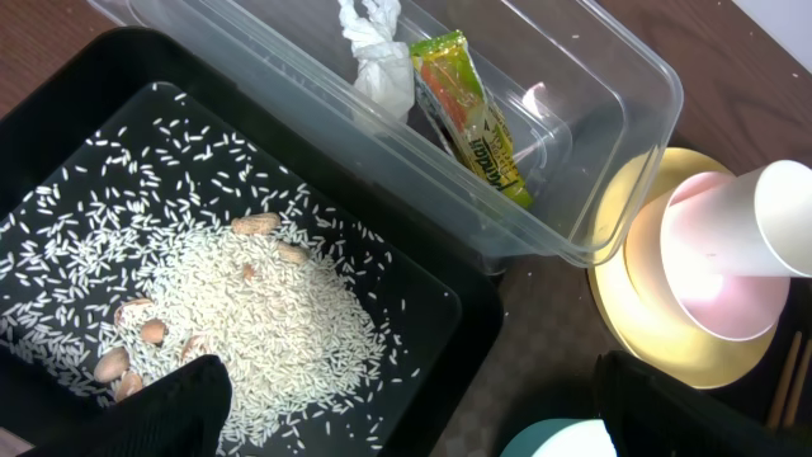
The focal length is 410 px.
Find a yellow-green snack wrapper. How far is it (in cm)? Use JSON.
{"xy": [466, 118], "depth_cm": 27.9}
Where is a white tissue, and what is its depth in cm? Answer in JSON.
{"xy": [385, 81], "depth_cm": 25.5}
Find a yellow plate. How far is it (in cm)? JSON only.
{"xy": [706, 361], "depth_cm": 31.4}
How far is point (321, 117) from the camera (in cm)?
21.8
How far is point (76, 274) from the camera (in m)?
0.219
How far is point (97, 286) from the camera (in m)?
0.220
